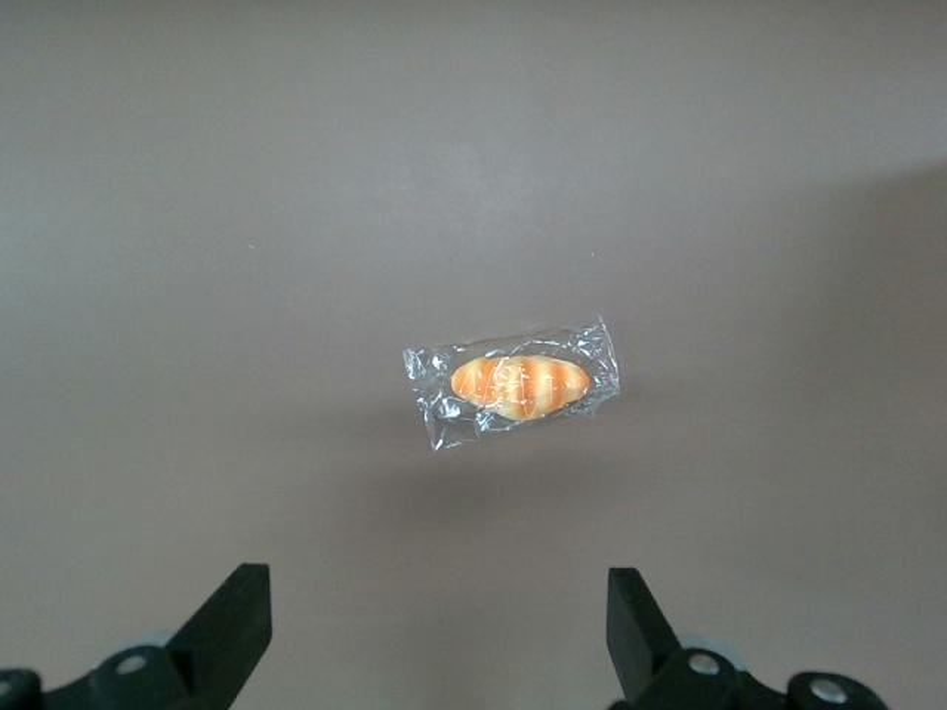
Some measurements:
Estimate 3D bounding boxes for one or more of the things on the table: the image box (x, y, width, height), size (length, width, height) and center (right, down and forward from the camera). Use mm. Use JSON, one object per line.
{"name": "plastic wrapped bread", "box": [404, 320, 216, 131], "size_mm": [205, 102, 22], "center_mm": [42, 28, 572]}

